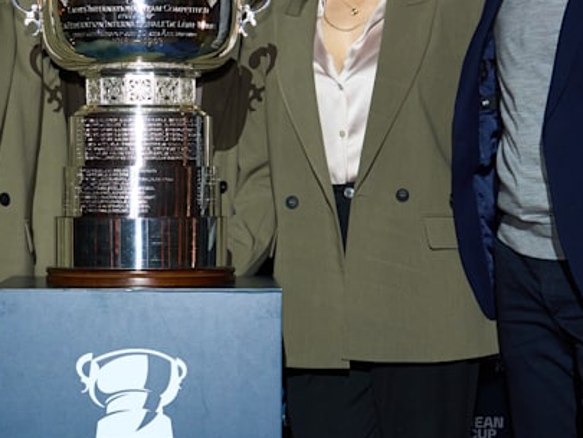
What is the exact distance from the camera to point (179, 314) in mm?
2201

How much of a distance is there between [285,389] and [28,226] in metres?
0.78

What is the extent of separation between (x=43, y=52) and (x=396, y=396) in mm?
1033

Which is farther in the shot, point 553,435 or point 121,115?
point 553,435

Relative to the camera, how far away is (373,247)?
2942mm

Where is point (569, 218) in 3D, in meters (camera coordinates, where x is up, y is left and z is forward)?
(0.00, -0.54, 2.81)

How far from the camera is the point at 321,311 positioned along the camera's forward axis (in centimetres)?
295

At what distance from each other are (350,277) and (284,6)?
0.60 metres

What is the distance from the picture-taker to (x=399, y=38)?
297 cm

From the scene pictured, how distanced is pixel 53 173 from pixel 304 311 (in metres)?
0.60

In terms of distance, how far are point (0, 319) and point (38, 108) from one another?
764 mm

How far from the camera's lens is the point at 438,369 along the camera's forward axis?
301cm

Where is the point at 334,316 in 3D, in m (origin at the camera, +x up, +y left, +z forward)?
(-0.20, -0.09, 2.95)

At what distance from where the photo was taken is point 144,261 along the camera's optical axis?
7.53 ft

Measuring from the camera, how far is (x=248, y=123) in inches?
116

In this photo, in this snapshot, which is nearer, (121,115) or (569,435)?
(121,115)

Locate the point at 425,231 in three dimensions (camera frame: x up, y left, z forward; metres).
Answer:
(-0.03, -0.28, 2.96)

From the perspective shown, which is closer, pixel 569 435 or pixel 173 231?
pixel 173 231

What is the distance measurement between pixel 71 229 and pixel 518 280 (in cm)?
105

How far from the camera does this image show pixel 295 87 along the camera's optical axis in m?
2.93

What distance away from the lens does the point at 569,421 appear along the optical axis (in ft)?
9.77
